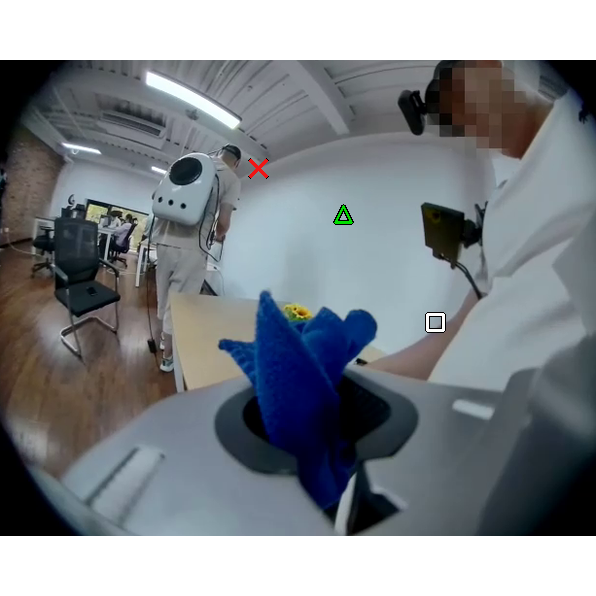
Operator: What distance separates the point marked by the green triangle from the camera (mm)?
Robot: 1068 mm
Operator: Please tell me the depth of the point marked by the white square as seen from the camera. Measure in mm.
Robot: 673 mm
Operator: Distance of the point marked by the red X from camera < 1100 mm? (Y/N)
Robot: N
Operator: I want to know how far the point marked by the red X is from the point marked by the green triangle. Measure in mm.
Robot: 2234 mm
